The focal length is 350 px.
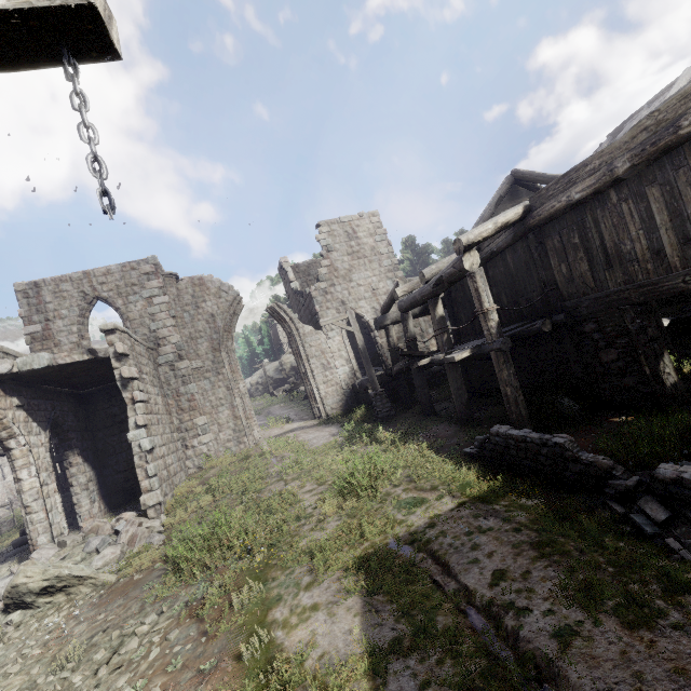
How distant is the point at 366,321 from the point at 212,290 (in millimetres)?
8609

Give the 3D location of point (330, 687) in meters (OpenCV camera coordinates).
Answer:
(-0.14, 3.31, 3.35)

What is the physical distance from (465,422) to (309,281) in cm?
1796

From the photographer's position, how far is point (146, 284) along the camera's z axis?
16906mm

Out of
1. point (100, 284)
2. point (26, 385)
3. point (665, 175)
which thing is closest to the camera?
point (665, 175)

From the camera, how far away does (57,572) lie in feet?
23.9

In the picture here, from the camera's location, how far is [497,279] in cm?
1081

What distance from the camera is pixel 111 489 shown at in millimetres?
14961

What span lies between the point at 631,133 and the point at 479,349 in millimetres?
5142

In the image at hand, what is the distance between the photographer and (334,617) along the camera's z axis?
4293 mm

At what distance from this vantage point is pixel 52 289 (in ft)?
52.2

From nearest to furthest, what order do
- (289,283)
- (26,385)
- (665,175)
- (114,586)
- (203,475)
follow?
(665,175)
(114,586)
(26,385)
(203,475)
(289,283)

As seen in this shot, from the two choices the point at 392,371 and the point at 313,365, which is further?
the point at 313,365

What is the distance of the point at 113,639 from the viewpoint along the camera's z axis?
18.0ft

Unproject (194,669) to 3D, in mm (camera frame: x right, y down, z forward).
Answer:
(-1892, 4075, 4340)

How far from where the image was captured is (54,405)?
12.9 metres

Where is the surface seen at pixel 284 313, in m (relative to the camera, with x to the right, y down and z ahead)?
(-3.33, -1.74, 18.86)

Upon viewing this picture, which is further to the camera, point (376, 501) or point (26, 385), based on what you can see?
point (26, 385)

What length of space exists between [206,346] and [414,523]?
47.8ft

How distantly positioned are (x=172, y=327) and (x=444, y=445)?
1391cm

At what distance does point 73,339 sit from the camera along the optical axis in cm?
1574

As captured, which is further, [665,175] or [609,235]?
[609,235]

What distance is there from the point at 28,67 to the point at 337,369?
59.1 ft
